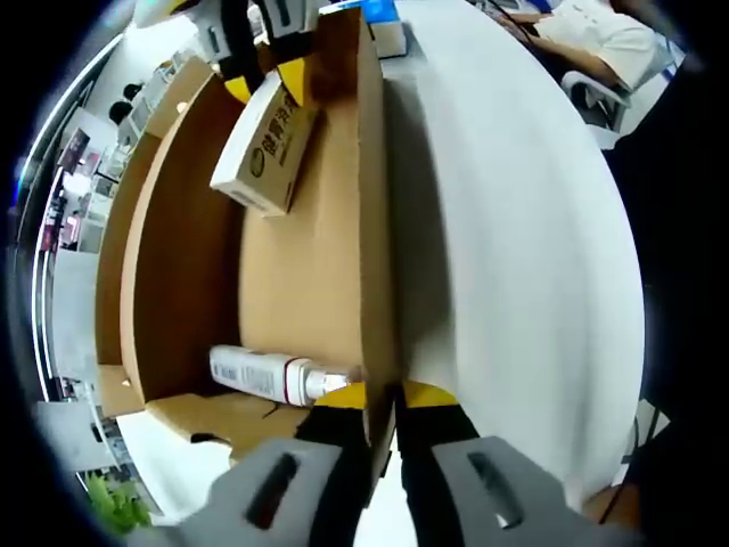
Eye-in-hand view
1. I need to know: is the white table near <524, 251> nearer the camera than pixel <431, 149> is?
yes
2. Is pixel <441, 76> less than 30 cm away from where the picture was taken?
yes
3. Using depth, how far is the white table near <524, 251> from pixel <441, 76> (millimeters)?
196 mm
